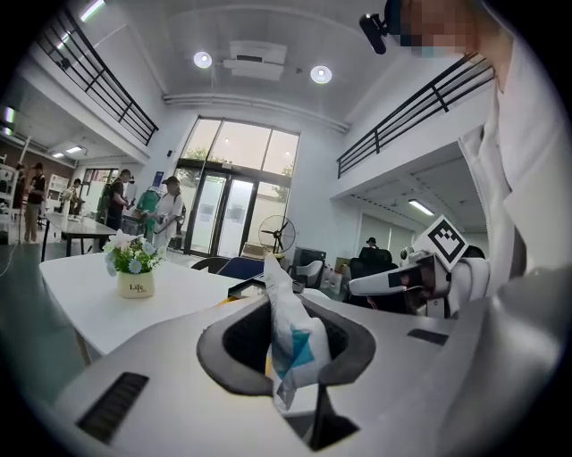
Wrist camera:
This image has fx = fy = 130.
<question>Range to the spot at pixel column 204, row 292? No need to be exact.</question>
<answer>about 0.4 meters</answer>
<question>the camera and the spot at pixel column 248, row 251 more than 6 meters apart?</question>
<answer>no</answer>
<question>How far off is the spot at pixel column 248, row 251 from the spot at pixel column 355, row 292? No need to be exact.</question>
<answer>about 3.1 meters</answer>
<question>What's the camera depth reading for the spot at pixel column 338, row 144? No need to be exact.</question>
<answer>about 3.9 meters</answer>
